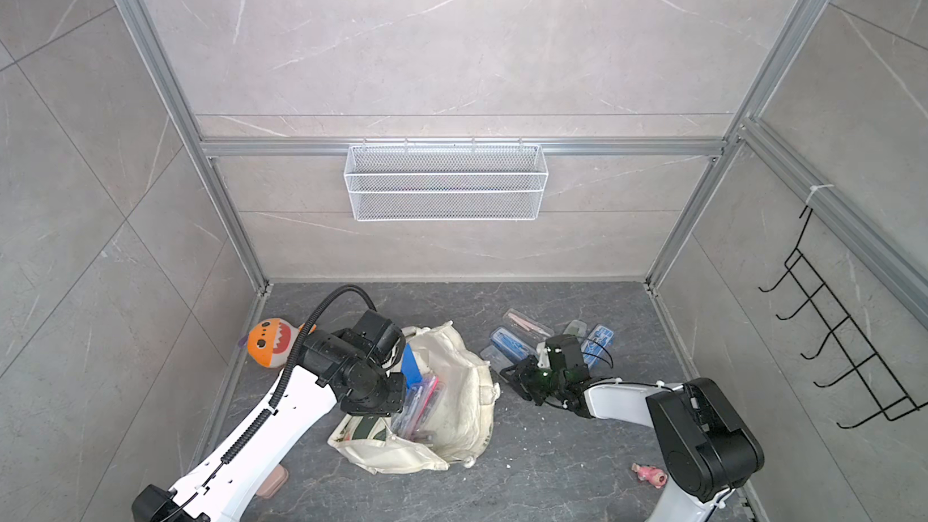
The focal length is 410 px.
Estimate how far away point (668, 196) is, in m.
1.050
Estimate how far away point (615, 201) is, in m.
1.066
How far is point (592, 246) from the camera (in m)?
1.180
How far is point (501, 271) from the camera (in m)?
1.251
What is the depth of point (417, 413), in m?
0.904
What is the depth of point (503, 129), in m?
0.920
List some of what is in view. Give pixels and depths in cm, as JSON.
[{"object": "small pink toy figure", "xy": [651, 475], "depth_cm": 84.2}, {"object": "white wire mesh basket", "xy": [442, 187], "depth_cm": 102.4}]
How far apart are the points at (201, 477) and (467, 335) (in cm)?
76.6
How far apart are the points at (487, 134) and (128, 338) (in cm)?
83.2
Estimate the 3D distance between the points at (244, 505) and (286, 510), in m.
0.459
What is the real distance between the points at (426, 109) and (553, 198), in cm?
38.7
